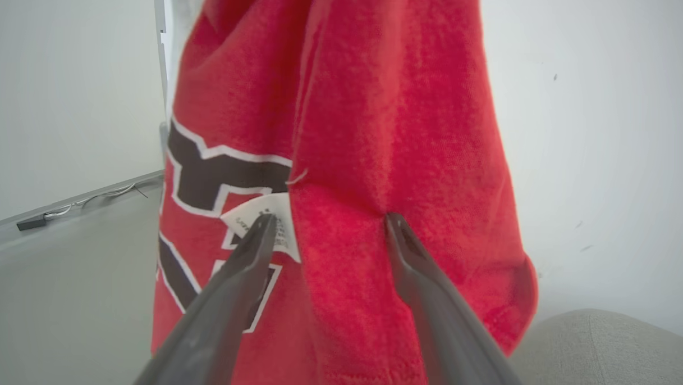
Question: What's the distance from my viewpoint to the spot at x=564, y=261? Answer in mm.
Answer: Close to 490 millimeters.

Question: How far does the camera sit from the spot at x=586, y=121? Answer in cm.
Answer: 42.7 centimeters.

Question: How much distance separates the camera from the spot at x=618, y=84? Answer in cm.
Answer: 39.4 centimeters from the camera.

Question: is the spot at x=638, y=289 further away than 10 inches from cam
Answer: Yes.

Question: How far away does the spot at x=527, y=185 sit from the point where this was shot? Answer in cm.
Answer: 49.4 centimeters from the camera.

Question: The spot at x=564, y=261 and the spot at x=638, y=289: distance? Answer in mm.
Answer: Roughly 121 millimeters in a straight line.

